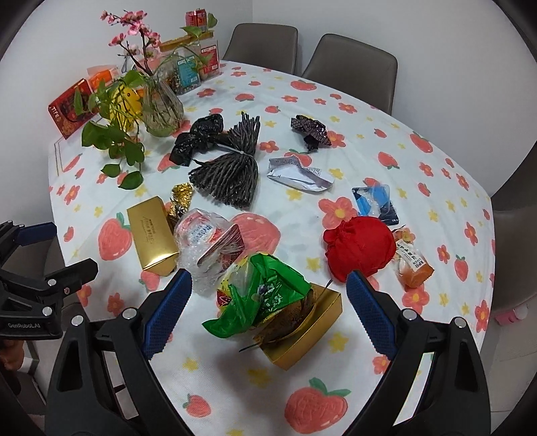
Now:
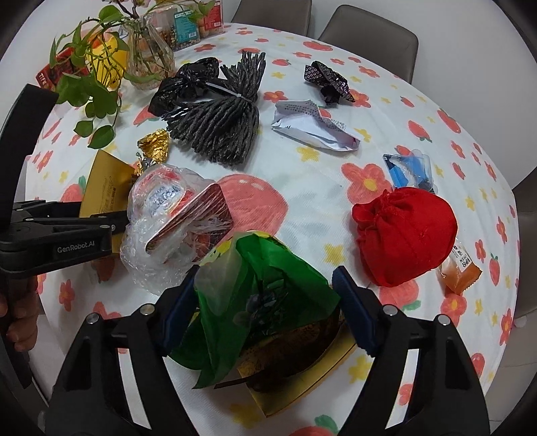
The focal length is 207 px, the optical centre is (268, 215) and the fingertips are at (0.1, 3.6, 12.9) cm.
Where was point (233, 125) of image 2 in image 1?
[239, 175]
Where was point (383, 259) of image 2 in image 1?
[339, 266]
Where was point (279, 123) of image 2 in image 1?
[272, 173]
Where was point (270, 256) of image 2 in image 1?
[269, 263]
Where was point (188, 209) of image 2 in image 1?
[221, 239]
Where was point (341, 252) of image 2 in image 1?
[318, 262]
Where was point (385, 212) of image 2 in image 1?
[340, 235]
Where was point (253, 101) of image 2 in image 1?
[252, 155]
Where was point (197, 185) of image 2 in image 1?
[223, 224]
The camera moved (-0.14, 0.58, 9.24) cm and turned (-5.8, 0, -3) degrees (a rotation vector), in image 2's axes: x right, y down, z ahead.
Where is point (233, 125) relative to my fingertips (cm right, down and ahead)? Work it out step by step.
In image 1: (239, 175)
Lens distortion: too large to triangulate
Estimated depth: about 19.8 cm
Right of the camera: about -3.6 cm
Down from the camera: about -9.3 cm
From the fingertips = (right, down, depth) - fingertips = (-3.6, -9.3, 19.8) - (0.1, 3.6, 12.9) = (-3.7, -12.9, 6.9) cm
Between the fingers? no
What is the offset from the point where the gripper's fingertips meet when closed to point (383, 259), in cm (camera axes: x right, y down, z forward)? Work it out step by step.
In image 1: (339, 266)
Lens distortion: too large to triangulate
Estimated depth: about 11.6 cm
Right of the camera: about 7.4 cm
Down from the camera: about 2.9 cm
From the fingertips = (right, down, depth) - fingertips = (7.4, 2.9, 11.6) - (0.1, 3.6, 12.9) = (7.3, -0.7, -1.3) cm
Between the fingers? no
